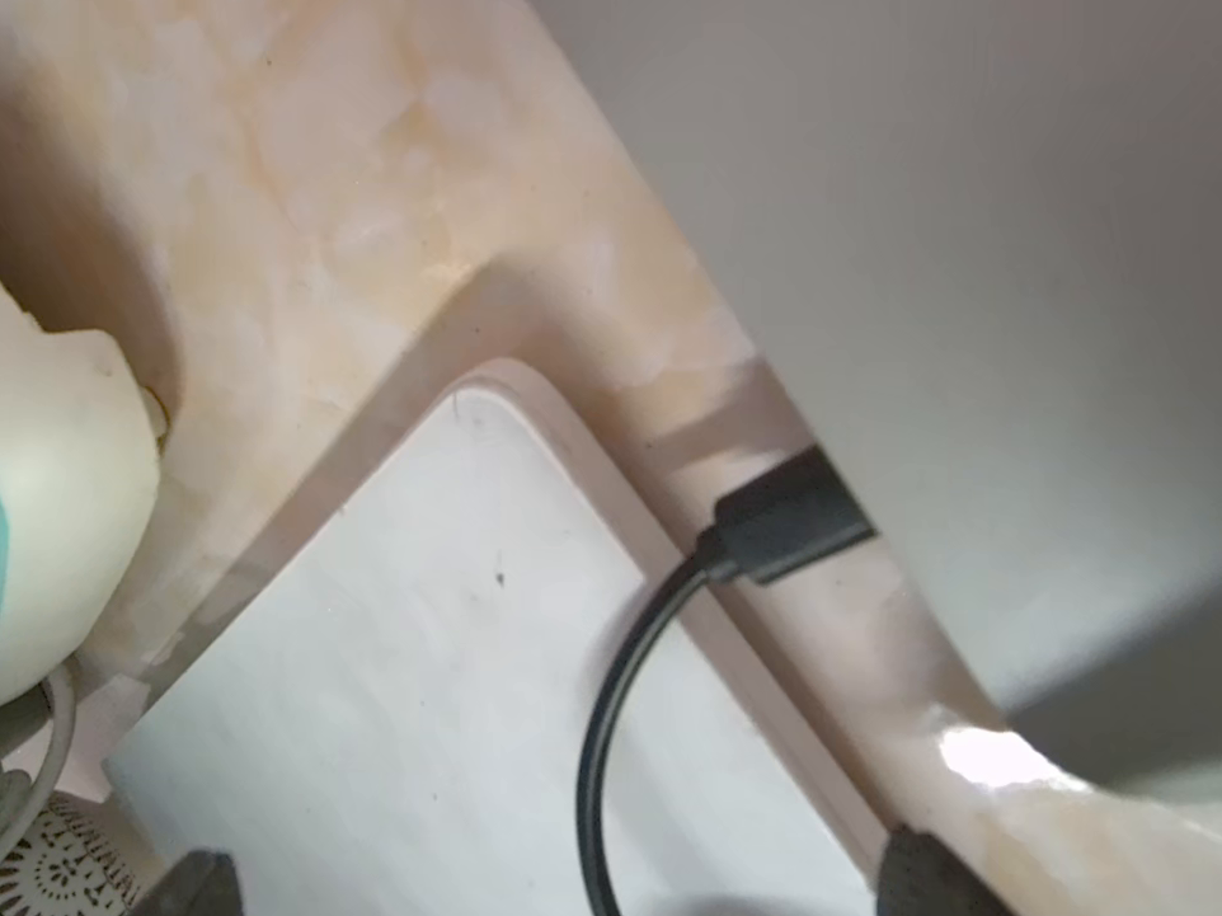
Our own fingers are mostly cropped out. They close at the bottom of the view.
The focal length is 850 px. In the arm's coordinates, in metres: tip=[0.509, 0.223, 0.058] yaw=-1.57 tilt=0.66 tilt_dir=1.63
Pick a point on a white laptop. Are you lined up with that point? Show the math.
White laptop: pixel (485, 663)
Where the gripper would land, going straight down: (692, 733)
Gap right in the image: about -0.036 m
Gap up in the image: about -0.007 m, ignoring height (the point only appears above the landing spot because of the viewpoint)
Image right, in the arm's axes = (cos(yaw), sin(yaw)) = (cos(-1.57), sin(-1.57)) = (0.001, -1.000)
Image up, in the arm's axes = (-sin(yaw), cos(yaw)) = (1.000, 0.001)
Move = gap right * image right + gap up * image up = -0.036 * (0.001, -1.000) + (-0.007) * (1.000, 0.001) = (-0.007, 0.036) m
New position = tip + move = (0.509, 0.223) + (-0.007, 0.036) = (0.502, 0.259) m
Distance to move = sqrt((-0.007)^2 + 0.036^2) = 0.037 m
Lined up (within 0.02 m)? 0.037 >= 0.02, so no
